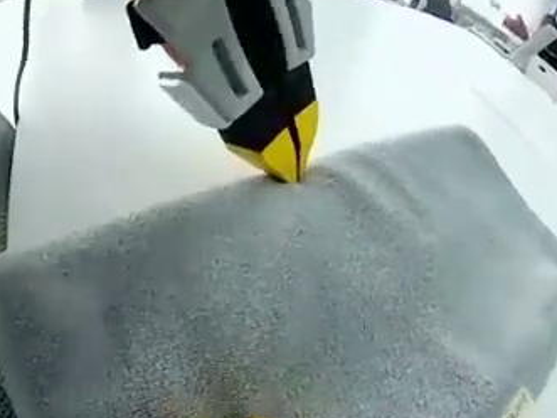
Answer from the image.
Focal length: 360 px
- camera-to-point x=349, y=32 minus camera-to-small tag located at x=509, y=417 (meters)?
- 0.325 metres.
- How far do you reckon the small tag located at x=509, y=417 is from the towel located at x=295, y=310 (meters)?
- 0.129 metres.
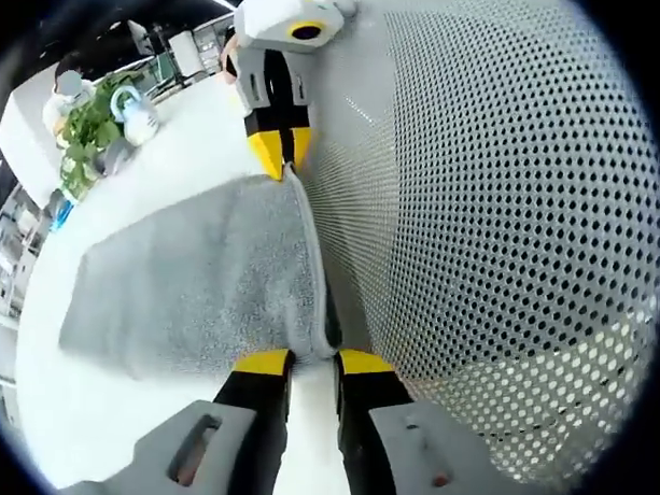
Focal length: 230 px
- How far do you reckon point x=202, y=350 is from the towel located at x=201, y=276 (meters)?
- 0.056 metres.
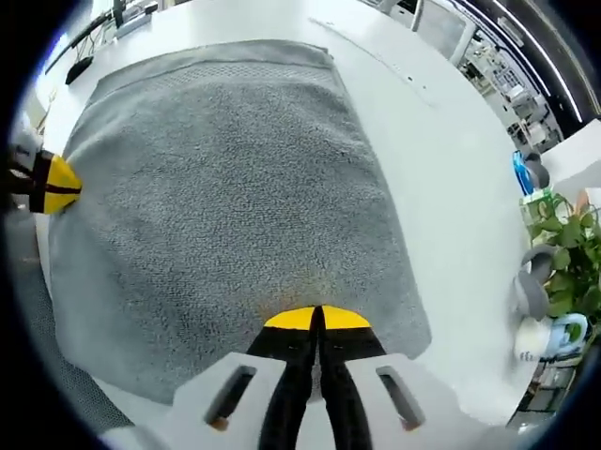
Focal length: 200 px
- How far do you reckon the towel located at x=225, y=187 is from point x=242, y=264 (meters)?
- 0.050 metres.
